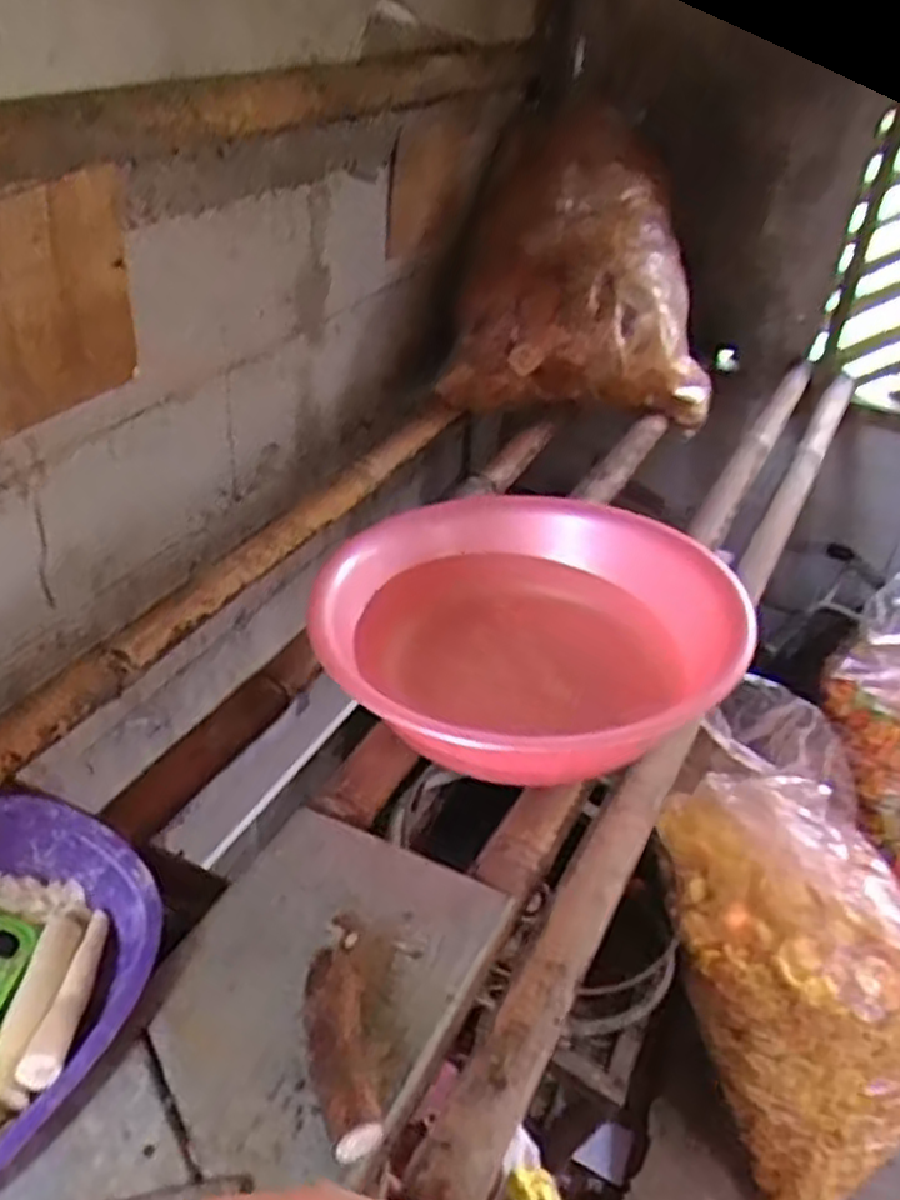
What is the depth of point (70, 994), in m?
0.638
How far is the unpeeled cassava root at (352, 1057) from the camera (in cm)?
63.1
